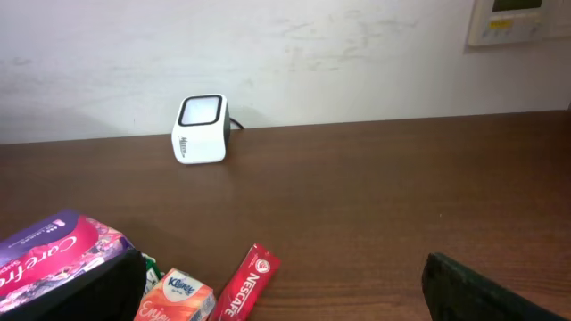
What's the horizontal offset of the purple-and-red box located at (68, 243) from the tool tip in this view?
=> left by 0.207 m
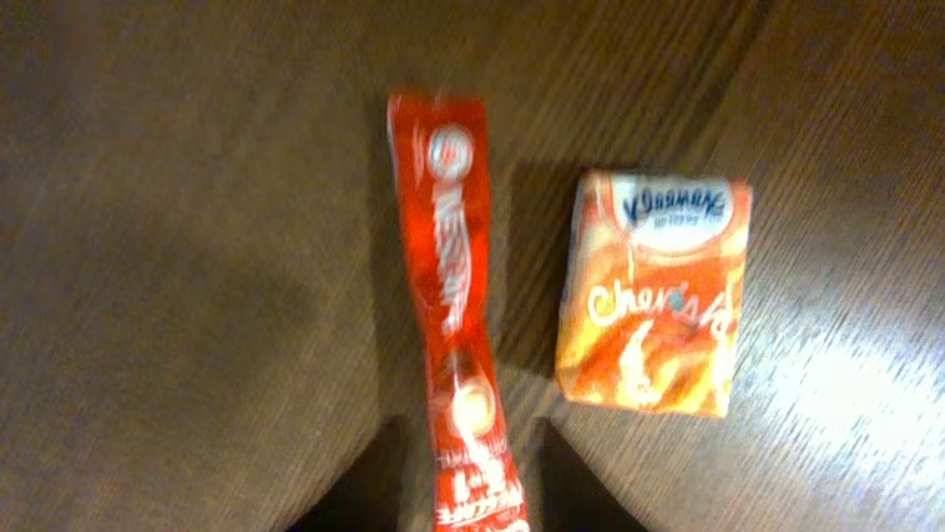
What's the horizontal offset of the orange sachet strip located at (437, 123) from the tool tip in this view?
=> left by 0.010 m
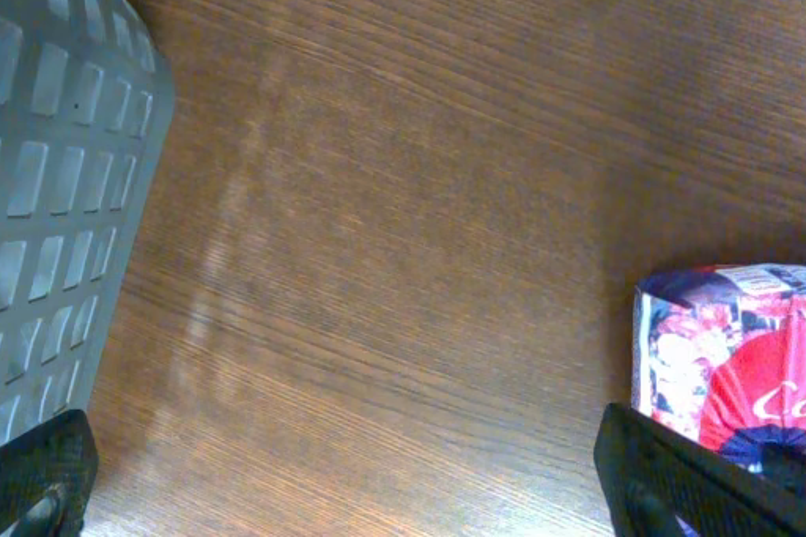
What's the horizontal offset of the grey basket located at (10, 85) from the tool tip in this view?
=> left by 0.105 m
